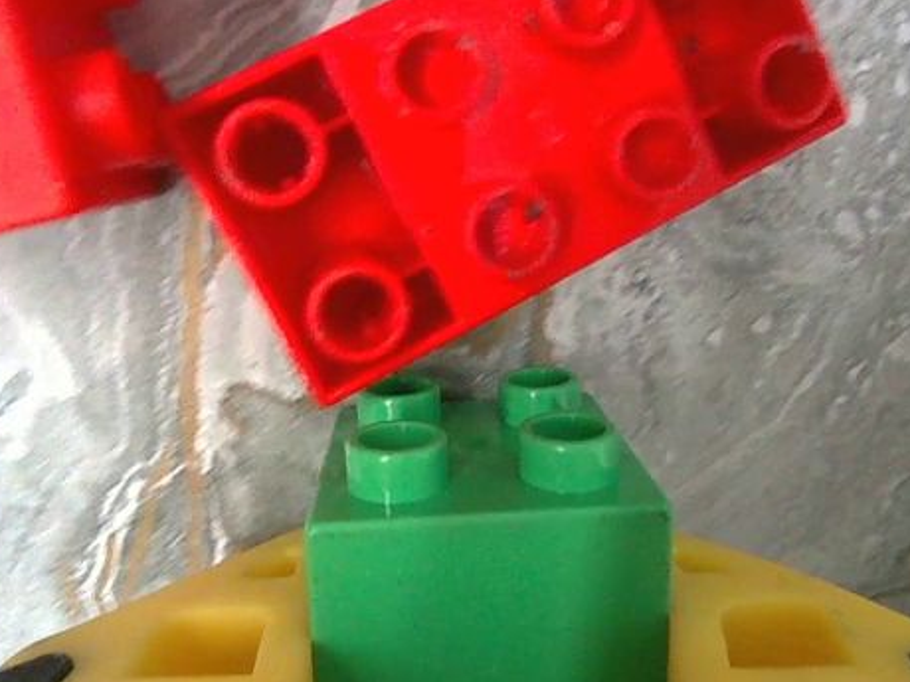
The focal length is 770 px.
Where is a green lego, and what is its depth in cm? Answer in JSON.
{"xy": [487, 538], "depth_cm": 6.4}
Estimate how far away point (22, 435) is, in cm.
8.7
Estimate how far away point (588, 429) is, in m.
0.075
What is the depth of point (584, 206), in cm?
7.6
